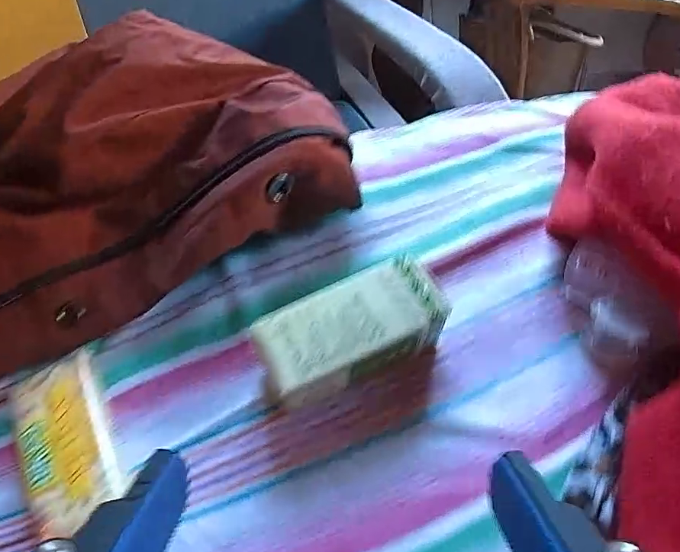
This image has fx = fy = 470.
Input: camera to the spot at pixel (x=340, y=519) distance pls
Give it in centimetres.
Output: 15.3 cm.
Input: quick q: the spot at pixel (x=254, y=21) under 50 cm from the cam? Reply YES or NO.
Output: NO.
Input: Am I right that the spot at pixel (x=400, y=54) is closer to the camera than the spot at pixel (x=485, y=415), or not? Reply YES or NO.
Output: NO.
Input: I need to know if the spot at pixel (x=133, y=32) is closer than 10 cm to the camera. Reply YES or NO.
Output: NO.
Input: What's the range from the camera to the spot at pixel (x=525, y=265) in centimetres?
Output: 22.0 cm.
Input: How far back from the lens is the spot at pixel (x=278, y=114) in centimetres?
Output: 22.6 cm.
Input: Quick check: how far is the spot at pixel (x=400, y=54) from the spot at pixel (x=485, y=415) in centimetres?
Output: 40.5 cm.
